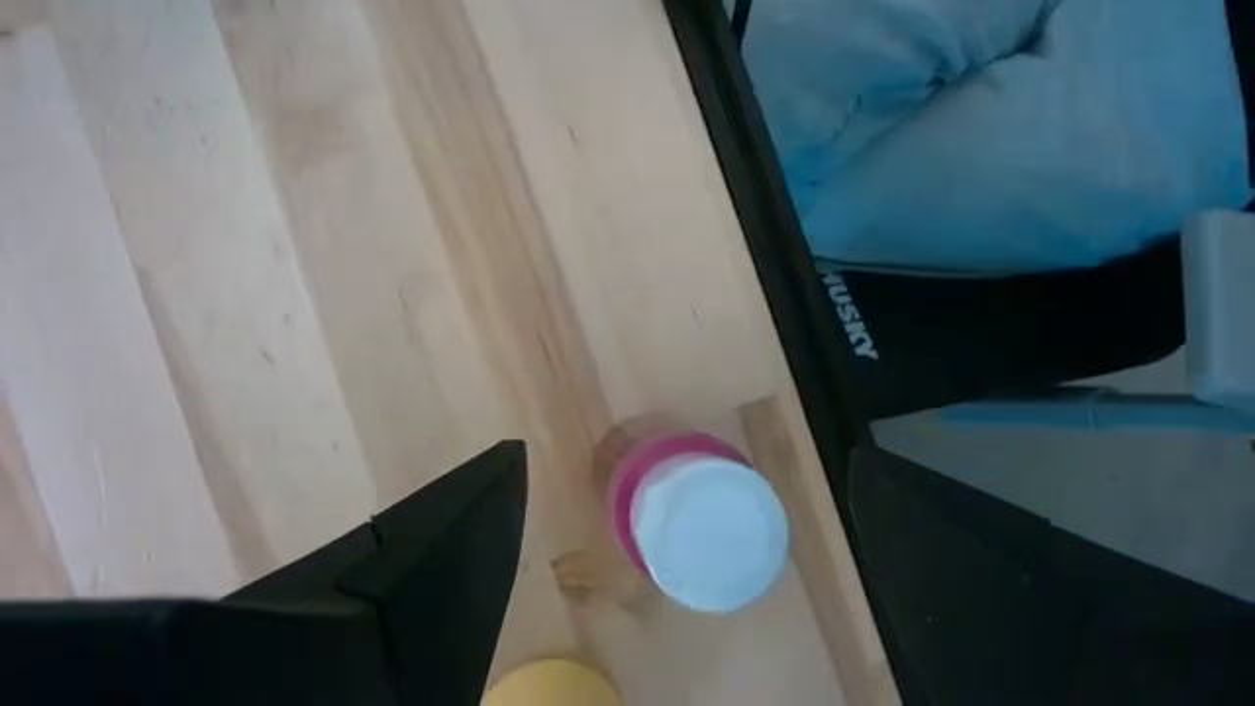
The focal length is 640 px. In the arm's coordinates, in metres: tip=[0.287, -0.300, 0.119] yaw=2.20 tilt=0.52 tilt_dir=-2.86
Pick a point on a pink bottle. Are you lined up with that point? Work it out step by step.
Pink bottle: at (687, 518)
Spot straight below the gripper: (678, 467)
Offset right in the image ≈ 0.000 m
Offset up in the image ≈ -0.009 m
Image right, in the arm's axes = (cos(yaw), sin(yaw)) = (cos(2.20), sin(2.20)) = (-0.589, 0.808)
Image up, in the arm's axes = (-sin(yaw), cos(yaw)) = (-0.808, -0.589)
Move = offset right × image right + offset up × image up = 0.000 × (-0.589, 0.808) + (-0.009) × (-0.808, -0.589) = (0.007, 0.005) m
New position = tip + move = (0.287, -0.300) + (0.007, 0.005) = (0.294, -0.295) m
Length of the move = √(0.007² + 0.005²) = 0.009 m
Lined up (within 0.02 m)? 0.009 < 0.02, so yes
